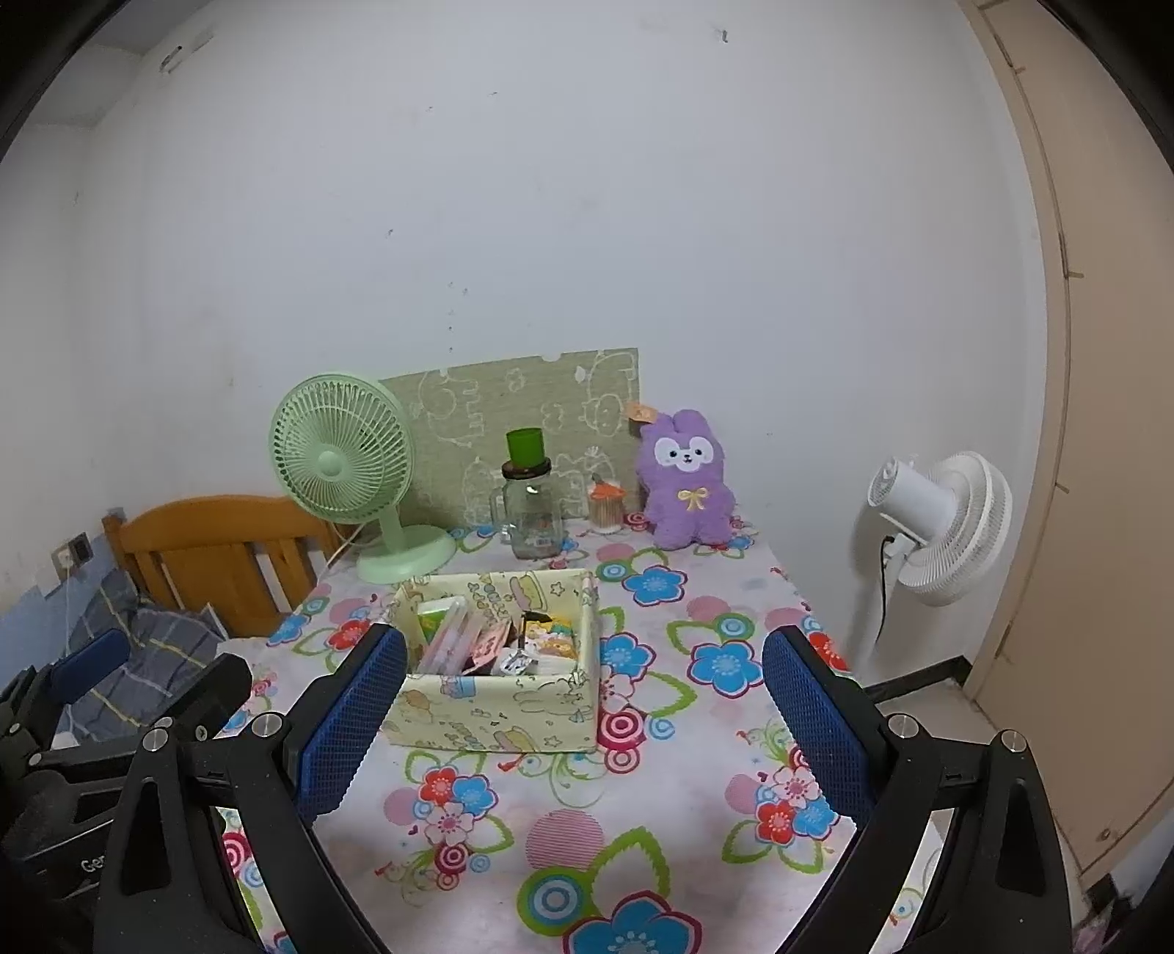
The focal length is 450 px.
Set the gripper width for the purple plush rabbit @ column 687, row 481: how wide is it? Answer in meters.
0.127 m
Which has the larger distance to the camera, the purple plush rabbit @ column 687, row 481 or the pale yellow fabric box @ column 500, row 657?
the purple plush rabbit
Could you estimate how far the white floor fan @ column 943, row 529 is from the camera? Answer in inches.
23.1 in
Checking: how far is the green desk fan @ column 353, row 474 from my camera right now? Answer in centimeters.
52.6 cm
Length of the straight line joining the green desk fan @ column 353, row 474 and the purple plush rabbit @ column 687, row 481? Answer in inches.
18.1 in
